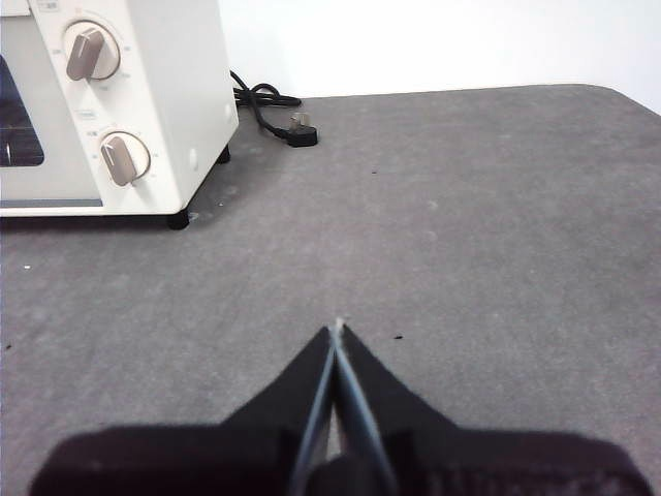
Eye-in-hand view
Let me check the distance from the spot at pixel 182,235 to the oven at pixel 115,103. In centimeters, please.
Roughly 11.8 cm in a straight line.
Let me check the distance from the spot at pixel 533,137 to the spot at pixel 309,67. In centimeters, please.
Roughly 33.8 cm in a straight line.
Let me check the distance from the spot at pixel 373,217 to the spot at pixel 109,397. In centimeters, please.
Roughly 24.6 cm in a straight line.
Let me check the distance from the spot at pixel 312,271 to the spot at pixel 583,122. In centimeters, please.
Roughly 43.3 cm in a straight line.
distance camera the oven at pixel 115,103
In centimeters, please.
The depth is 32.5 cm.
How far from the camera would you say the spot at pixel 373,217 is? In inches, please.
Its depth is about 16.3 in.
